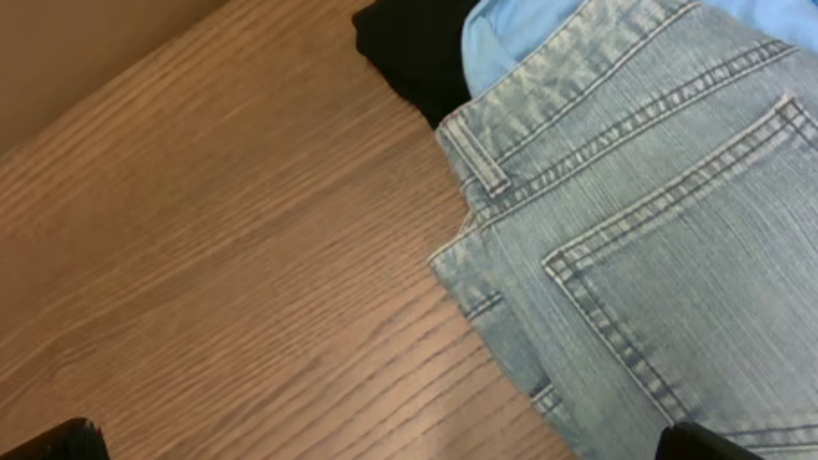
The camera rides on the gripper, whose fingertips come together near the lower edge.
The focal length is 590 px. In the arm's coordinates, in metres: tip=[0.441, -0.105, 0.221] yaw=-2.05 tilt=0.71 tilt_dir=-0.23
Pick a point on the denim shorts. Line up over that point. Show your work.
Denim shorts: pixel (699, 266)
Where the gripper would land: (468, 411)
Gap right in the image ~ 0.105 m
Gap up in the image ~ 0.064 m
Image right, in the arm's axes = (cos(yaw), sin(yaw)) = (cos(-2.05), sin(-2.05)) = (-0.461, -0.887)
Image up, in the arm's axes = (-sin(yaw), cos(yaw)) = (0.887, -0.461)
Move = gap right * image right + gap up * image up = 0.105 * (-0.461, -0.887) + 0.064 * (0.887, -0.461) = (0.008, -0.123) m
New position = tip + move = (0.441, -0.105) + (0.008, -0.123) = (0.449, -0.228) m
Length of the move = sqrt(0.008**2 + (-0.123)**2) = 0.123 m
Lined up already (within 0.02 m)? 0.123 >= 0.02, so no
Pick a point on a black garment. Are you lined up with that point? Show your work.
Black garment: pixel (410, 24)
Where the gripper would land: (468, 411)
Gap right in the image ~ -0.025 m
Gap up in the image ~ 0.217 m
Image right, in the arm's axes = (cos(yaw), sin(yaw)) = (cos(-2.05), sin(-2.05)) = (-0.461, -0.887)
Image up, in the arm's axes = (-sin(yaw), cos(yaw)) = (0.887, -0.461)
Move = gap right * image right + gap up * image up = -0.025 * (-0.461, -0.887) + 0.217 * (0.887, -0.461) = (0.204, -0.078) m
New position = tip + move = (0.441, -0.105) + (0.204, -0.078) = (0.645, -0.183) m
Length of the move = sqrt(0.204**2 + (-0.078)**2) = 0.218 m
Lined up (within 0.02 m)? 0.218 >= 0.02, so no
